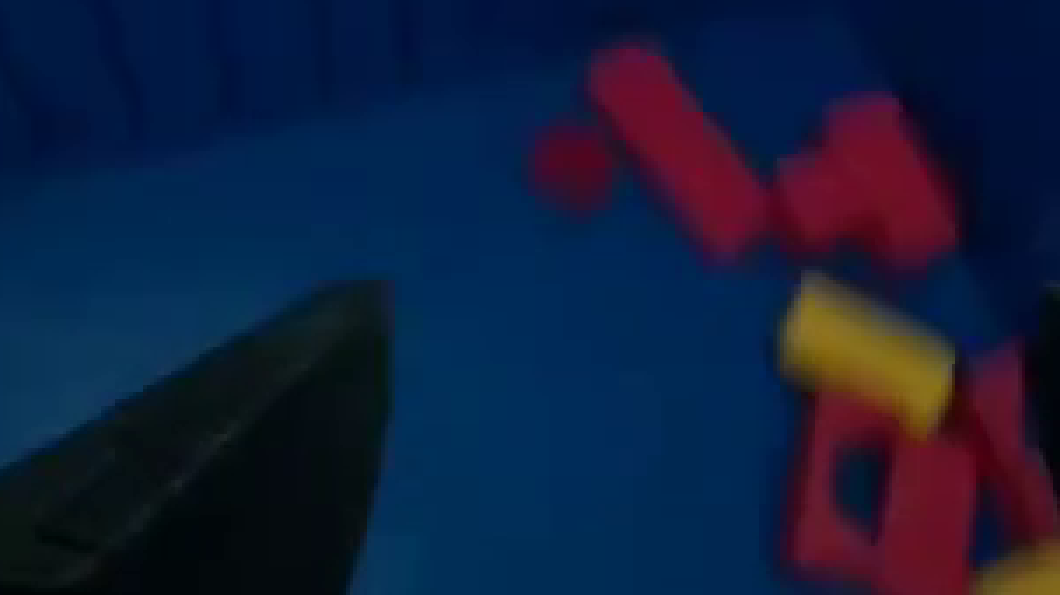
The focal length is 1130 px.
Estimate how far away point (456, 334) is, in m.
0.414
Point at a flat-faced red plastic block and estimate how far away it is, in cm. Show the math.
Pixel: (680, 148)
Edges: (607, 53), (754, 244)
Apparent span = sqrt((754 - 607)^2 + (244 - 53)^2) = 241 px
Physical span ≈ 9.7 cm
Distance from the camera = focal length * physical span / apparent span = 1130 * 9.7 / 241 = 45.5 cm
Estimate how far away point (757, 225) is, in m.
0.443
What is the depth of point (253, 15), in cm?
37.4
